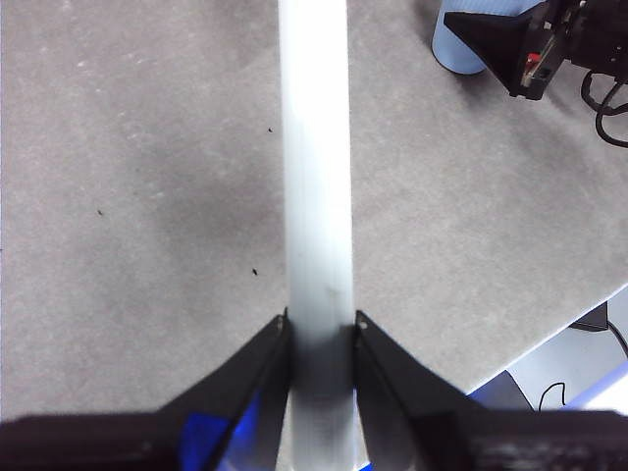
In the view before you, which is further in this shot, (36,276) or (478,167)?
(478,167)

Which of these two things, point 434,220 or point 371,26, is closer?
point 434,220

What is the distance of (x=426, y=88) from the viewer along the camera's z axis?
40.3 cm

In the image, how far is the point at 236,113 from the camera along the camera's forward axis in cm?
37.6

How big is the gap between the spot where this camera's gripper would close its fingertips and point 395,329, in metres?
0.212

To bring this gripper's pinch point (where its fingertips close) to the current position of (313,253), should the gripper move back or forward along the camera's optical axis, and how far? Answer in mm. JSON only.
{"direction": "back", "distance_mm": 17}

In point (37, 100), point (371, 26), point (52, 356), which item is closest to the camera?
point (52, 356)

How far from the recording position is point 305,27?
0.376 ft

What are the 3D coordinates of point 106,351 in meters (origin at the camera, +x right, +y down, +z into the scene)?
(-0.147, 0.079, 0.307)

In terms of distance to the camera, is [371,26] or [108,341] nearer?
[108,341]

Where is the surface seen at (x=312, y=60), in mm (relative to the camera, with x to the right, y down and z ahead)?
(-2, -45, 114)

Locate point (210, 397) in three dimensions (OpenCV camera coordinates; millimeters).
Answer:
(-21, 30, 83)

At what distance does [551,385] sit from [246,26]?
110.1cm

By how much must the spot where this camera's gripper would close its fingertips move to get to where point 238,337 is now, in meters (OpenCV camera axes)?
(-0.059, 0.045, 0.186)

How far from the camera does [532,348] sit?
33.9 cm

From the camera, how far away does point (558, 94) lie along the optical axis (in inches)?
16.37

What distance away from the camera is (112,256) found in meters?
0.328

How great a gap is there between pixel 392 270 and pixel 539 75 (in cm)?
18.2

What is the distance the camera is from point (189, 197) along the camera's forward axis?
13.72 inches

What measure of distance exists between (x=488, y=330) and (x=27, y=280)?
337mm

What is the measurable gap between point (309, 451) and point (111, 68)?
37.1 cm

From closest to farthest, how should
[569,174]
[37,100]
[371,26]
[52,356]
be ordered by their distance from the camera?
[52,356]
[37,100]
[569,174]
[371,26]

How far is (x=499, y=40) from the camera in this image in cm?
34.3

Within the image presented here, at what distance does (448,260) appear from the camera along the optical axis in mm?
354

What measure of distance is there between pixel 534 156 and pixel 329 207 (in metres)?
0.339

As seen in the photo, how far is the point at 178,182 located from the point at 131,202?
0.123 ft

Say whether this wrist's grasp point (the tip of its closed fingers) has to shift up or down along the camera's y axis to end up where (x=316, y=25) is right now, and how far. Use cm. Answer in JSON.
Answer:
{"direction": "up", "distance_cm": 8.1}
